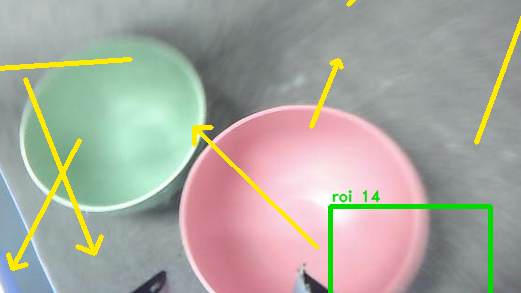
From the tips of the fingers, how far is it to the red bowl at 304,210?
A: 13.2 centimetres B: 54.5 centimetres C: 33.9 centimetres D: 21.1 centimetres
D: 21.1 centimetres
